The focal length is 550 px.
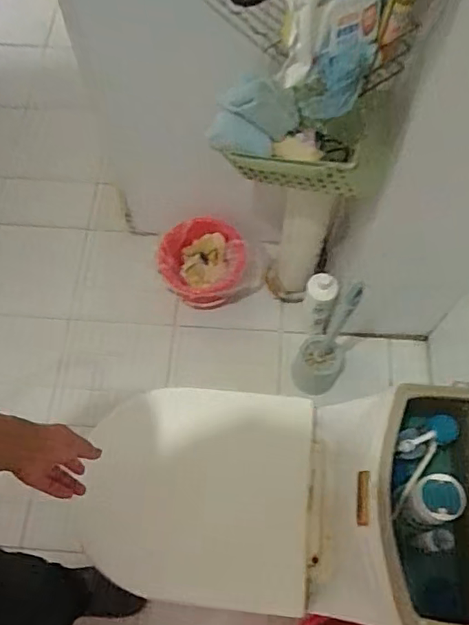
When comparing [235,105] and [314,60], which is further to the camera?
[235,105]

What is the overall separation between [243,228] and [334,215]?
46.2 centimetres

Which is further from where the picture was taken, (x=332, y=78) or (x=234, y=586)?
(x=234, y=586)

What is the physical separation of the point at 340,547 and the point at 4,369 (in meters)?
1.11

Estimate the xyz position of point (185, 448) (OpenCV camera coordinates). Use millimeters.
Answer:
(-97, 269, 1085)

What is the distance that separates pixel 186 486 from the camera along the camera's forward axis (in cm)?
108.7

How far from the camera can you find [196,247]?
1528mm

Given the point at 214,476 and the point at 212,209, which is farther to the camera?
the point at 212,209

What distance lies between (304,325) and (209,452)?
622 millimetres

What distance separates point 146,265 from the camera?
167.2 centimetres

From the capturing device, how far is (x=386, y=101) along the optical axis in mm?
917

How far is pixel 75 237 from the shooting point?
1790mm

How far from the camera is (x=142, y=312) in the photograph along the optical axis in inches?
63.94

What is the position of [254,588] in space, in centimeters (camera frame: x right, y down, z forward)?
(3.7, 52.5, 103.7)

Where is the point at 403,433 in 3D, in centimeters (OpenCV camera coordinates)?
(27.1, 19.5, 87.8)

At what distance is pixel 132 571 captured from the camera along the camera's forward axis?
1.08 m

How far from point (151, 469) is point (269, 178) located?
24.14 inches

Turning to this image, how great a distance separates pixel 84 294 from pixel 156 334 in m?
0.26

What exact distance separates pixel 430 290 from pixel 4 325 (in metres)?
1.22

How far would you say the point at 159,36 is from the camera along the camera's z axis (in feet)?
3.08

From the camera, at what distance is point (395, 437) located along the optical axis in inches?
35.65

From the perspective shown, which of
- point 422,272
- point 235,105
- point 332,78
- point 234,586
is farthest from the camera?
point 422,272

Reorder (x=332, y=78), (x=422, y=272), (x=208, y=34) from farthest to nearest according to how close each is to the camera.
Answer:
(x=422, y=272) → (x=208, y=34) → (x=332, y=78)
